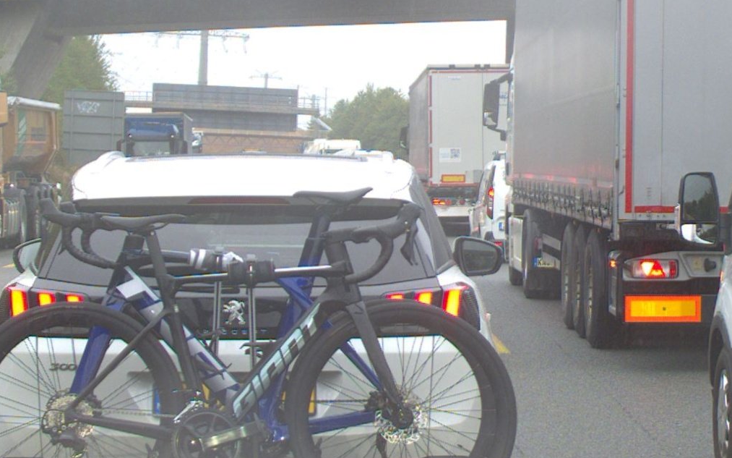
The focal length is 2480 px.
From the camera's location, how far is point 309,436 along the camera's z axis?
718 centimetres

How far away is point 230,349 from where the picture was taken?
7.46 metres

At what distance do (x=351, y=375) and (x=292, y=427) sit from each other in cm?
44

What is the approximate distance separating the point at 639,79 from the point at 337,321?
11.3 m

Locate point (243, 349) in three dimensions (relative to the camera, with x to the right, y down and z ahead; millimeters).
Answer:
(-368, 356, 7413)

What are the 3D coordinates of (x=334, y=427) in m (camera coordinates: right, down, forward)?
(-0.10, 0.61, 7.70)

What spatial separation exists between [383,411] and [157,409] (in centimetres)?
70

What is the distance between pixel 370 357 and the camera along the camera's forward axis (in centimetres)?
754

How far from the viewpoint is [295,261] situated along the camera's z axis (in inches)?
288

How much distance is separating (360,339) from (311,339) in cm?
22

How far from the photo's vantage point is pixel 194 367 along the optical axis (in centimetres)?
730

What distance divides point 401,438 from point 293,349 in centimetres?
41

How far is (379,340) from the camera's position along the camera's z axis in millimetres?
7284

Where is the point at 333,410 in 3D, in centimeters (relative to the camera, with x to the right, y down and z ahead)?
(-10, 57, 779)

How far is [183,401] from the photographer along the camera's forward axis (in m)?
7.76

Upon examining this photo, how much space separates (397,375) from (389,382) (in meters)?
0.15

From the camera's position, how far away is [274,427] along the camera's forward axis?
725 cm

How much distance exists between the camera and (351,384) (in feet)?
24.8
